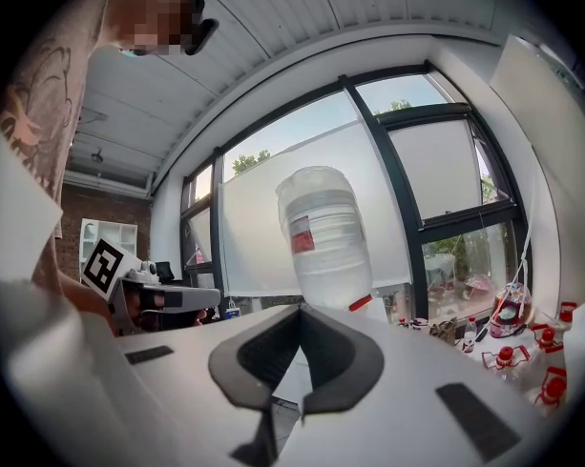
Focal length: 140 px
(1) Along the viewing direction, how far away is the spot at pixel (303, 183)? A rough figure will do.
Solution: 42cm
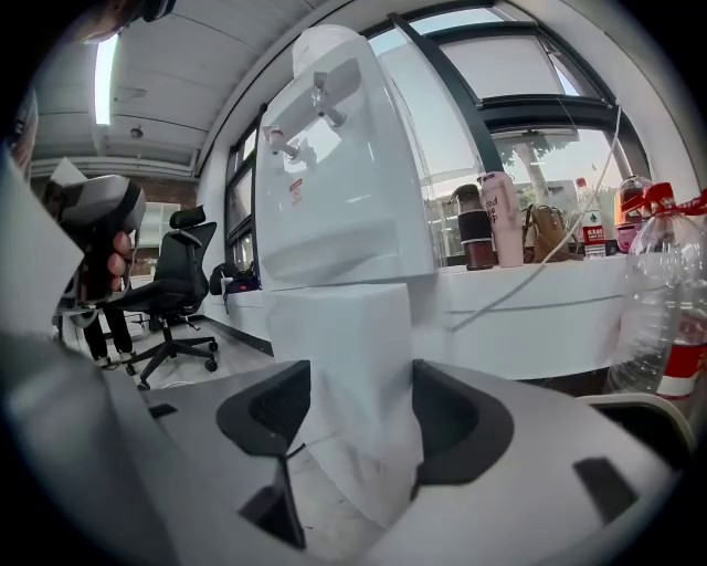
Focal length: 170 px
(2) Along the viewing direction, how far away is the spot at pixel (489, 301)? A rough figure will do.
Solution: 33cm
